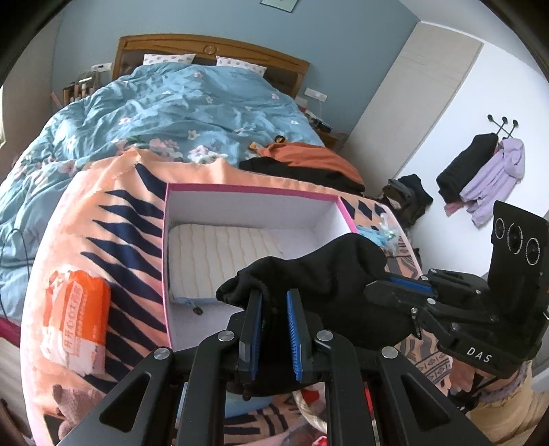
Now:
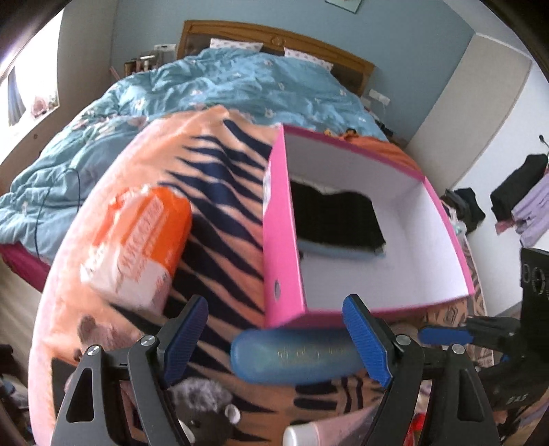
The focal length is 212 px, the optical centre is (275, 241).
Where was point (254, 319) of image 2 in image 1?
hidden
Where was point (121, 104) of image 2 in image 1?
[55, 143]
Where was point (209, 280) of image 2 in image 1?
[131, 341]
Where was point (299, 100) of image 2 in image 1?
[227, 112]
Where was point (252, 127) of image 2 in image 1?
[163, 166]
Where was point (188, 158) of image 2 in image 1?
[103, 220]
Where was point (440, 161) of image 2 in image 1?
[381, 151]
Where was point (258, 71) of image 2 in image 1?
[187, 85]
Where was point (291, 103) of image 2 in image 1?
[218, 117]
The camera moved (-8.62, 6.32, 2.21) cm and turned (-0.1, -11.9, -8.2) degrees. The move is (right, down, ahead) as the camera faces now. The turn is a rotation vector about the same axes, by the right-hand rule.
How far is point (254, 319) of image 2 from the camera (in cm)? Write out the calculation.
Same point in image 1: hidden, so can't triangulate
Depth: about 21.9 cm
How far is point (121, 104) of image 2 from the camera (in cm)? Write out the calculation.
Same point in image 1: (55, 143)
Lens distortion: too large to triangulate
Depth: about 59.4 cm
